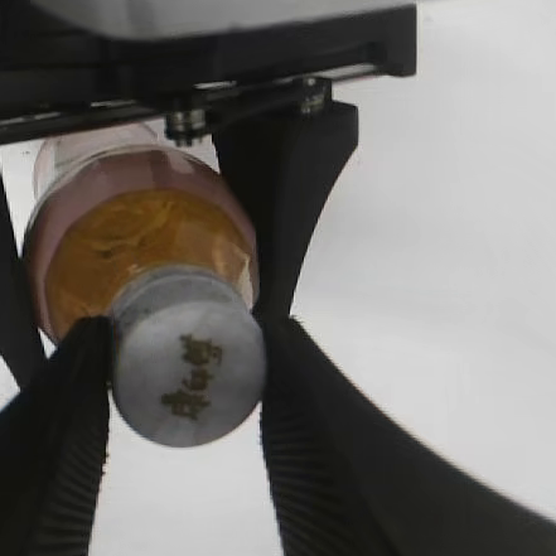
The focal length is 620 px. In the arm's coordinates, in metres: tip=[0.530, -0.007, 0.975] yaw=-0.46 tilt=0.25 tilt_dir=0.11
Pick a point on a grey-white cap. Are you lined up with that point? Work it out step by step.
Grey-white cap: at (188, 371)
Where the gripper would land: (188, 368)
Offset right in the image ≈ -0.003 m
Offset up in the image ≈ 0.008 m
Image right, in the arm's axes = (cos(yaw), sin(yaw)) = (cos(-0.46), sin(-0.46)) = (0.896, -0.444)
Image up, in the arm's axes = (-sin(yaw), cos(yaw)) = (0.444, 0.896)
Move = offset right × image right + offset up × image up = -0.003 × (0.896, -0.444) + 0.008 × (0.444, 0.896) = (0.001, 0.009) m
New position = tip + move = (0.530, -0.007) + (0.001, 0.009) = (0.531, 0.002) m
Length of the move = √(0.001² + 0.009²) = 0.009 m
Lined up (within 0.02 m)? 0.009 < 0.02, so yes
